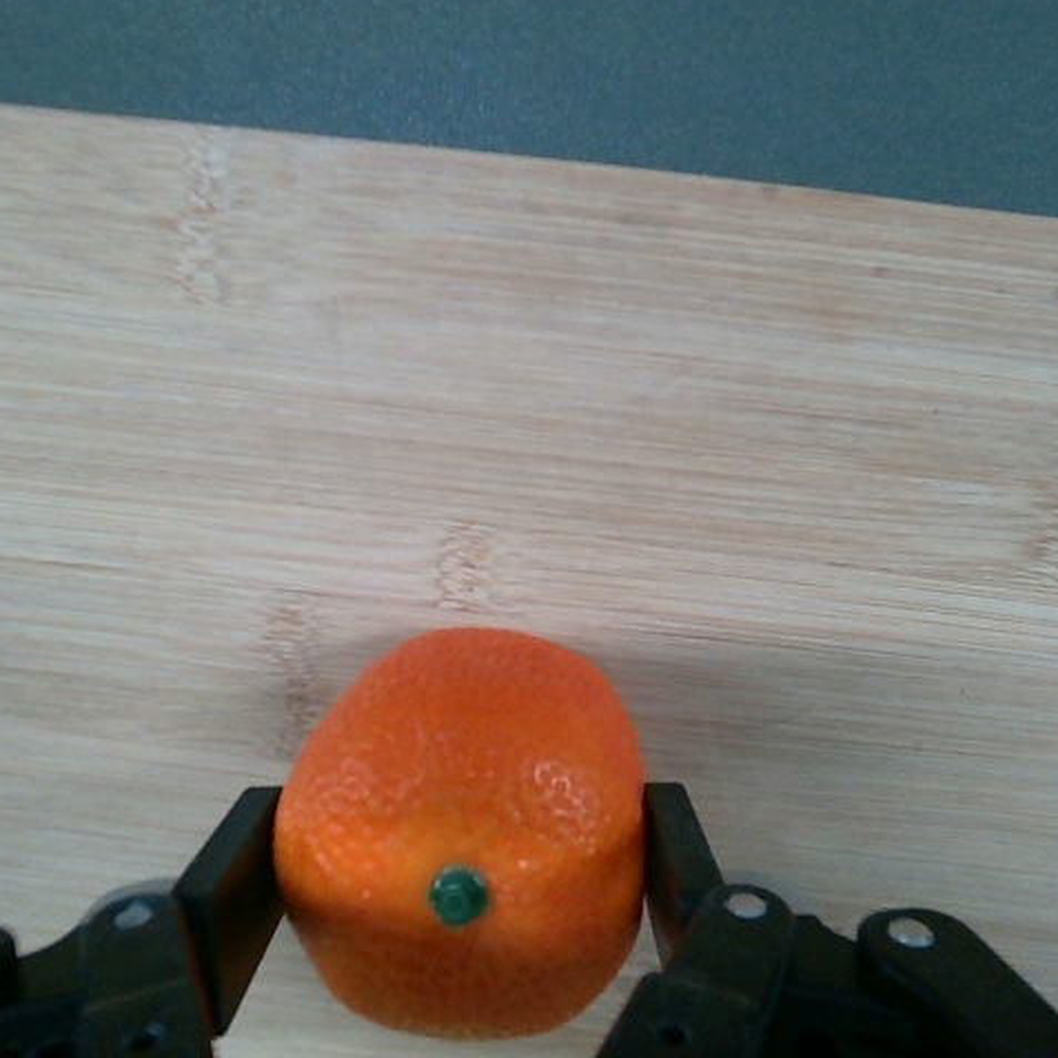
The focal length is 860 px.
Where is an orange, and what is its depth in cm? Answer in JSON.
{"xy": [458, 841], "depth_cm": 12.4}
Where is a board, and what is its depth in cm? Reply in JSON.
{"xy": [191, 415], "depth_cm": 17.7}
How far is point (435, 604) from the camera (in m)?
0.180
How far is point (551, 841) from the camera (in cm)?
12.6
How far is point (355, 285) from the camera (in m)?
0.172
